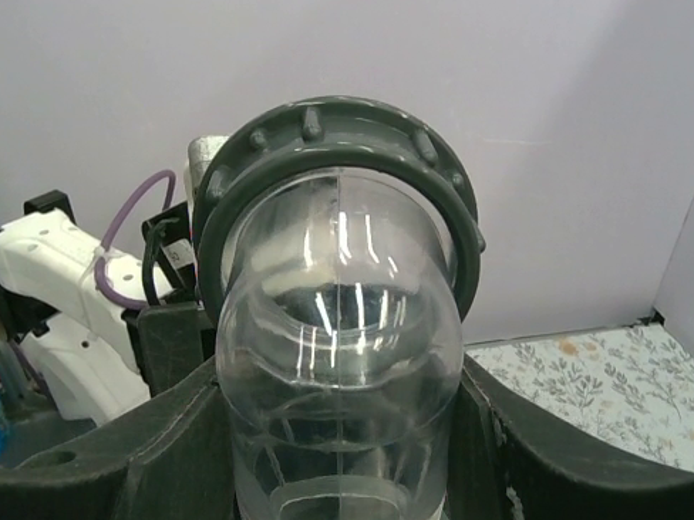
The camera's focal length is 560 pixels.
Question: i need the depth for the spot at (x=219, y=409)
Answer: ~11.0 centimetres

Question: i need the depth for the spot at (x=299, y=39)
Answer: ~64.7 centimetres

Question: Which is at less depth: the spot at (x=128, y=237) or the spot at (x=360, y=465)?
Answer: The spot at (x=360, y=465)

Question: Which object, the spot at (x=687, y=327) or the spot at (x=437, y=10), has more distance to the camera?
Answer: The spot at (x=687, y=327)

